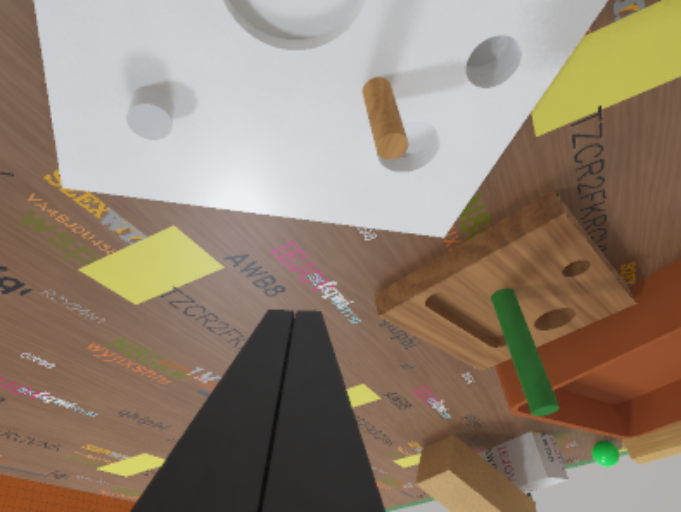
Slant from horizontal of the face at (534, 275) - 0 degrees
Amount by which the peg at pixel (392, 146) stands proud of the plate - 2.6 cm
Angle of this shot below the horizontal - 39 degrees
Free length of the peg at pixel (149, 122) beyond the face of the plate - 0.8 cm
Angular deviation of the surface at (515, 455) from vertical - 0 degrees
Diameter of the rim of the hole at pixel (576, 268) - 1.4 cm
